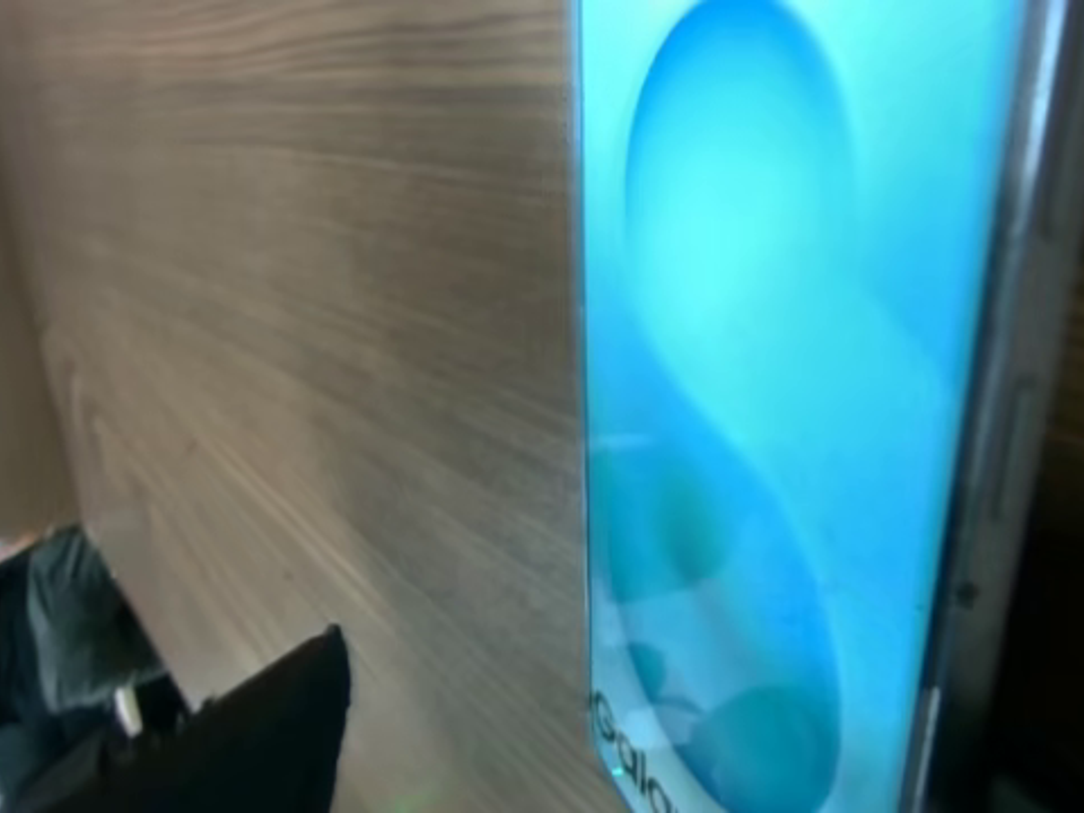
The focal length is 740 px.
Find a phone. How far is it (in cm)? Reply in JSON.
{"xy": [841, 145], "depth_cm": 6.5}
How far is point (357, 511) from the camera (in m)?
0.21
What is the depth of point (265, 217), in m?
0.21
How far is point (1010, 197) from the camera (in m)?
0.06
